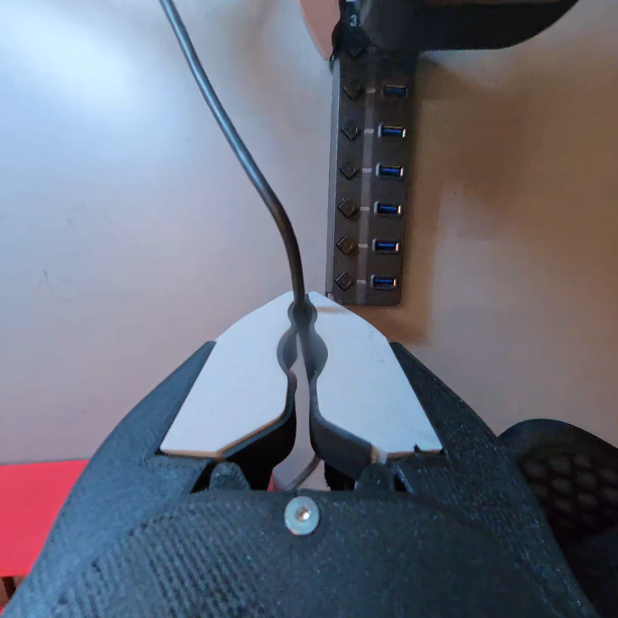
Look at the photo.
The estimated depth of the spot at pixel x=566, y=371 from the camera is 0.21m.
Relative to the camera, the spot at pixel x=401, y=434 sits at a depth of 0.07m.
Along the camera's viewing axis, the white bench located at x=69, y=193 is 0.20m out.
The z-distance from the camera to the long dark hub located at x=369, y=193 is 0.18m.
